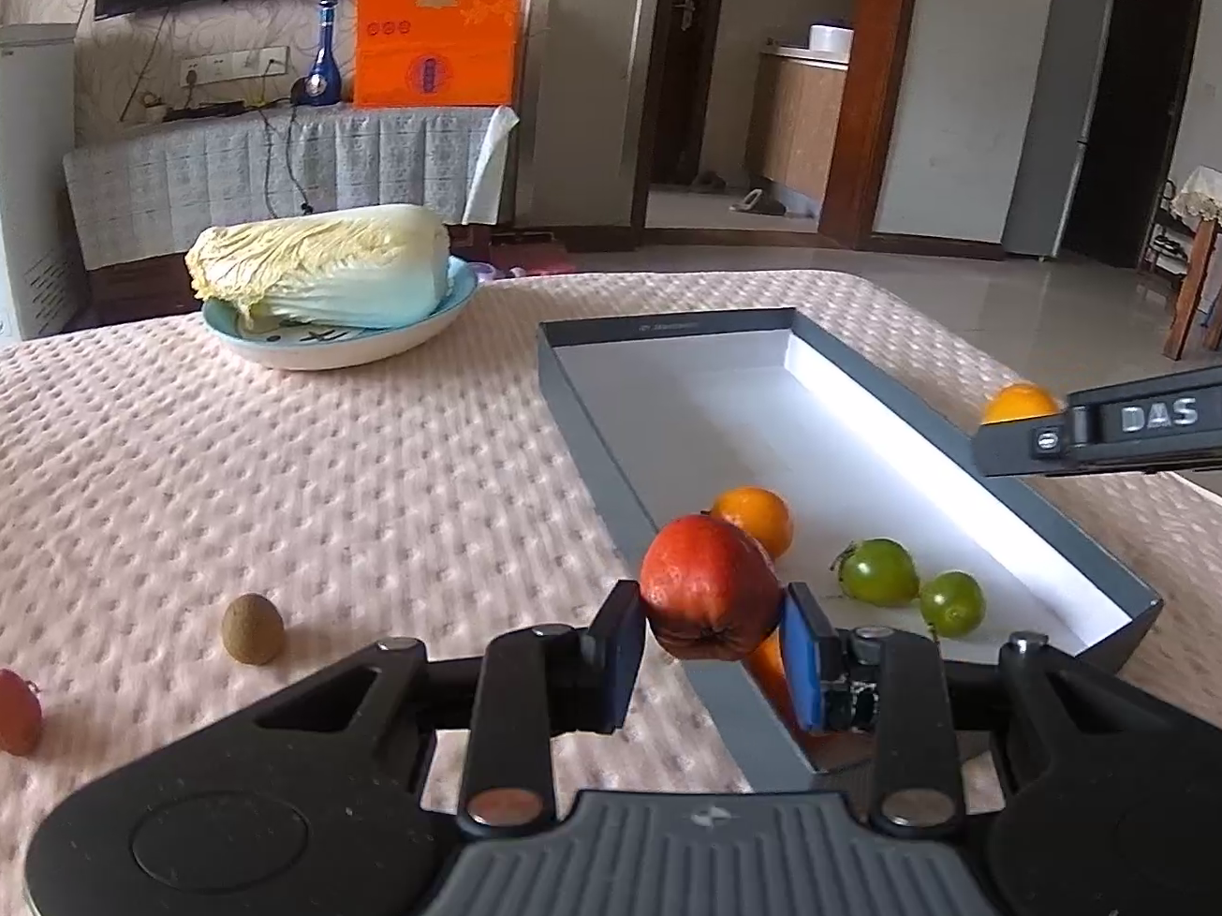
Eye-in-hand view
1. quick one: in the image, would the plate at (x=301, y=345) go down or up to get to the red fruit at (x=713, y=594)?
down
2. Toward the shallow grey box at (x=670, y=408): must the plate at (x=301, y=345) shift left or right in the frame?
right
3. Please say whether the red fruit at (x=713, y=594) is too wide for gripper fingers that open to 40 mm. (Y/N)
N
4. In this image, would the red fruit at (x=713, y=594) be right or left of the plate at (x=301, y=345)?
right
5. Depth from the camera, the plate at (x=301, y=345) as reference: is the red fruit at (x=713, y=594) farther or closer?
closer
